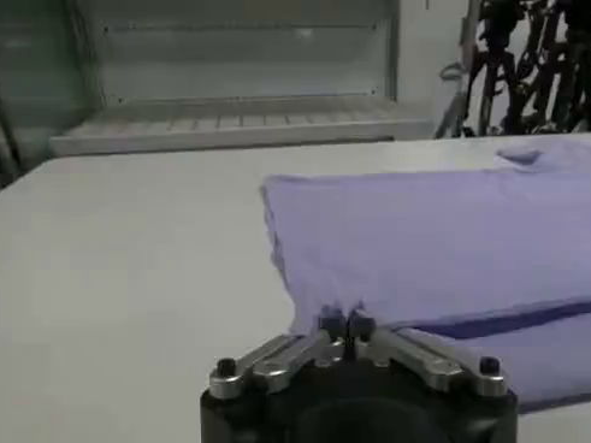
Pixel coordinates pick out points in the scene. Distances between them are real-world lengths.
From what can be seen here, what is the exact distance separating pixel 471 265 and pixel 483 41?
1.048m

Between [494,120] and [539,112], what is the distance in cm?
13.4

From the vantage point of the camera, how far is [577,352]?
0.693 ft

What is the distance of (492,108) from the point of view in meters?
1.137

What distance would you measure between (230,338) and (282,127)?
0.794 meters

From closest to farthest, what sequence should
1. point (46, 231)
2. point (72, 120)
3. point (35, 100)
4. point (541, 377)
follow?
point (541, 377), point (46, 231), point (35, 100), point (72, 120)

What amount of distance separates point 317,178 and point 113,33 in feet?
3.292

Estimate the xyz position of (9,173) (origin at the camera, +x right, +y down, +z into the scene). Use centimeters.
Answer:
(-57.7, -9.6, 83.6)

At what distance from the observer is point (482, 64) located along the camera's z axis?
112.0 centimetres

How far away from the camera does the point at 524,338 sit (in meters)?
0.222

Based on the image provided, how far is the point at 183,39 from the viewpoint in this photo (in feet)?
3.871

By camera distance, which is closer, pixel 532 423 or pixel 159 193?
pixel 532 423

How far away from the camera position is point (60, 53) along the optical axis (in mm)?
1050

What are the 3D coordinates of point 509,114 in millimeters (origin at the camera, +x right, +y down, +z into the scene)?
(580, -289, 1039)

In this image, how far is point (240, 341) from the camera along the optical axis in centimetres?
23.5

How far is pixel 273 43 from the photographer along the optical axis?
121.0 cm

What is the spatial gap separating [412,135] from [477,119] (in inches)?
12.65

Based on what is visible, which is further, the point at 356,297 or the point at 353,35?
the point at 353,35

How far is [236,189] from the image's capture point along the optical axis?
44.6 cm

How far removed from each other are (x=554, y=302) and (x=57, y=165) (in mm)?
580

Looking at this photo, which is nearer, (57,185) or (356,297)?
(356,297)

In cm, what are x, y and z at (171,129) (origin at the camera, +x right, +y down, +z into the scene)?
(-29.6, -22.1, 97.8)

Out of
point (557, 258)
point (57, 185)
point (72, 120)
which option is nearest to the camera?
point (557, 258)
